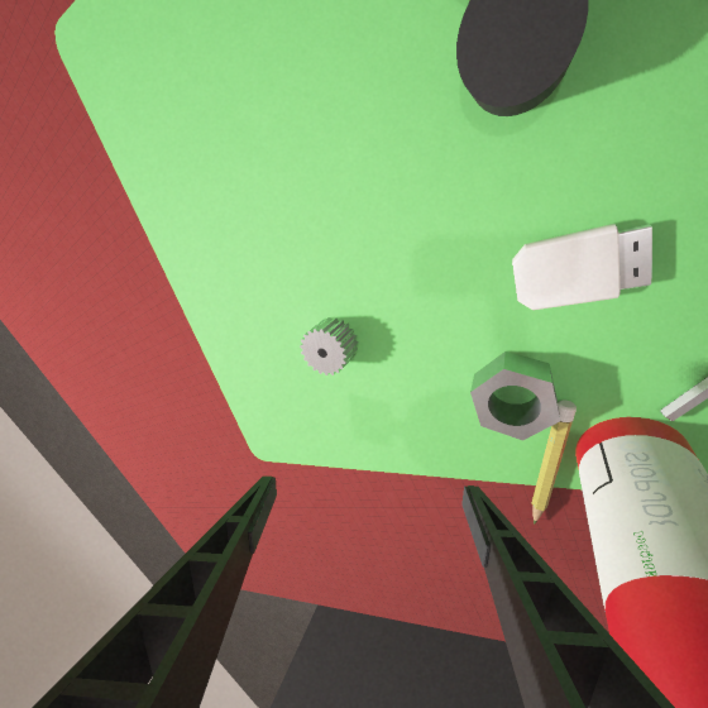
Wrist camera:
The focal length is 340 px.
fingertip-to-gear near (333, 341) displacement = left: 0.9 in, up: 1.4 in, forward: 3.3 in
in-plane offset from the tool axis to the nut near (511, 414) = right: 3.1 in, up: 0.1 in
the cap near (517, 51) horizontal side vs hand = right
